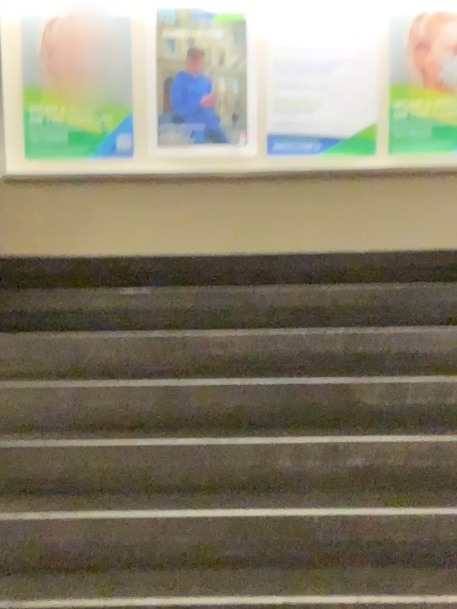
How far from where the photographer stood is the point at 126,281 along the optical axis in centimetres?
374

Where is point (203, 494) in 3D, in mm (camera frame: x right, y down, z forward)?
(-78, 580, 2714)

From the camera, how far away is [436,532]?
2.45 m

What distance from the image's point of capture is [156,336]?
352 cm

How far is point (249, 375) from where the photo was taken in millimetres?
3273

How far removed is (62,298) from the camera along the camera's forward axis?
12.1 feet

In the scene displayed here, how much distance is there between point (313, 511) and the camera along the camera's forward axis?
245 centimetres

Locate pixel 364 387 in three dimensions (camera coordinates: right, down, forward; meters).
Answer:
(0.46, 0.28, 3.03)

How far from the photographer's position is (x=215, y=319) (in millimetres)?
3597

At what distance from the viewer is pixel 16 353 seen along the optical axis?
342 centimetres

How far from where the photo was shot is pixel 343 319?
3570mm

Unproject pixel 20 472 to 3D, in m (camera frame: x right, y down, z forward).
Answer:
(-0.63, 0.51, 2.66)
